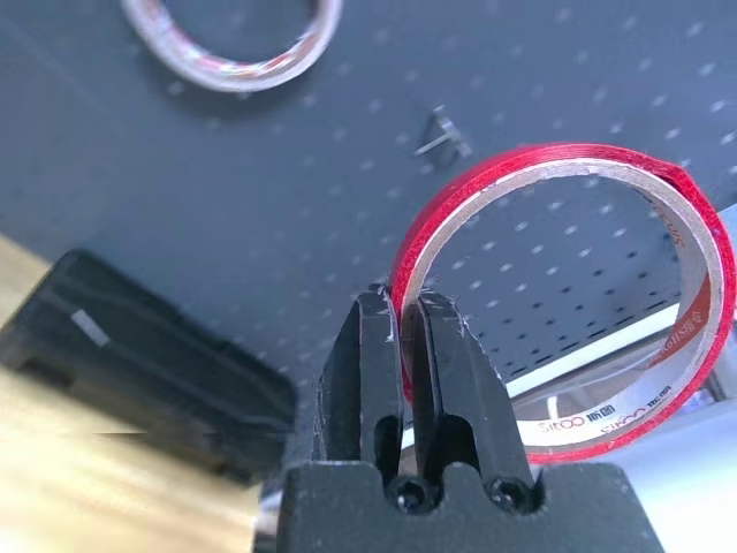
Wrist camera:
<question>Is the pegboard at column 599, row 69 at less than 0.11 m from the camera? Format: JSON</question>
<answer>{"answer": false}</answer>
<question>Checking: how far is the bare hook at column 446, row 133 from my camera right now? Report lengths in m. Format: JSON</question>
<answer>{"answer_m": 0.26}</answer>
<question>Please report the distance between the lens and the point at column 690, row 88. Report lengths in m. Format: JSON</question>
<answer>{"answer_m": 0.26}</answer>
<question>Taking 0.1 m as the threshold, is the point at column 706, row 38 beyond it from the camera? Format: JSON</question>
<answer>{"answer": true}</answer>
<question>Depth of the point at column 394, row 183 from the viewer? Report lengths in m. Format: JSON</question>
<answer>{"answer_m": 0.28}</answer>
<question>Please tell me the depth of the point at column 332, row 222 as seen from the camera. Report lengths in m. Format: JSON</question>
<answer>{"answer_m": 0.30}</answer>
